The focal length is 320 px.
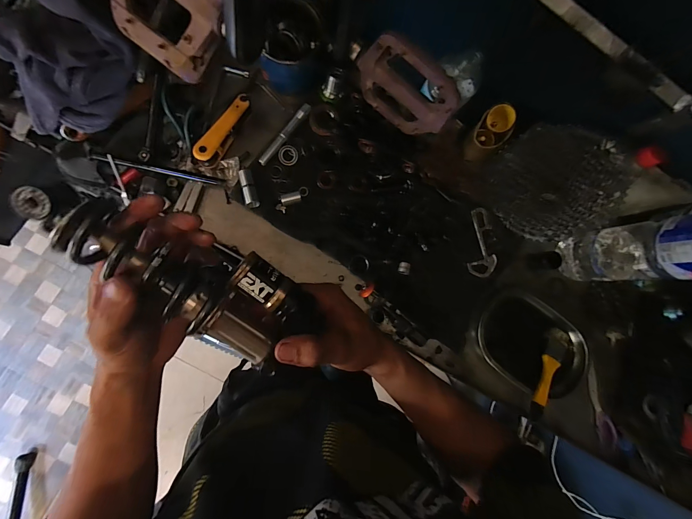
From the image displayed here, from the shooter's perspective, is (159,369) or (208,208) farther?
(208,208)

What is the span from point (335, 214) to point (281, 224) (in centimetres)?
9.4

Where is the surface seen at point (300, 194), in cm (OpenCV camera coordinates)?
(-7.7, -10.9, 54.2)

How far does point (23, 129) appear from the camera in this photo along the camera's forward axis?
0.469 meters

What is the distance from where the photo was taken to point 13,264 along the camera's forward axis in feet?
3.950

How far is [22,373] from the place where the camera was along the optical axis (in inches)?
46.51

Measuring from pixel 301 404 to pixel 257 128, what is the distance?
17.21 inches

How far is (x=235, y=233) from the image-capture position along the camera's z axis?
52.7 cm

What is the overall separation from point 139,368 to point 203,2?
0.949 ft

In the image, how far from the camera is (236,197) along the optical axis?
0.527 metres

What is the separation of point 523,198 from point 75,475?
0.660 meters

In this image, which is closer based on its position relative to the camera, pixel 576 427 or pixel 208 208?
pixel 208 208

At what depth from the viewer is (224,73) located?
21.18 inches

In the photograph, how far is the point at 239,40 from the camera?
20.7cm

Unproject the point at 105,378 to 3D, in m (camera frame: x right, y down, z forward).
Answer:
(-0.206, 0.102, 0.275)

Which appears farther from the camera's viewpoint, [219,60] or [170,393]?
[170,393]

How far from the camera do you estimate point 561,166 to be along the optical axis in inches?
19.25

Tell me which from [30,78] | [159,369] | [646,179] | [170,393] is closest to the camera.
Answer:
[159,369]

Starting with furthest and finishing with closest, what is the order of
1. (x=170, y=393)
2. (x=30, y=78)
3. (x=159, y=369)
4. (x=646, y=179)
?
(x=170, y=393), (x=646, y=179), (x=30, y=78), (x=159, y=369)

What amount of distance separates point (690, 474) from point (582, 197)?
0.563 m

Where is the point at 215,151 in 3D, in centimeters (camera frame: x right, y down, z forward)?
(-20.2, -16.7, 49.8)

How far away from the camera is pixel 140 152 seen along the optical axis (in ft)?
1.589

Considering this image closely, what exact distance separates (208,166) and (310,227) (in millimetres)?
188
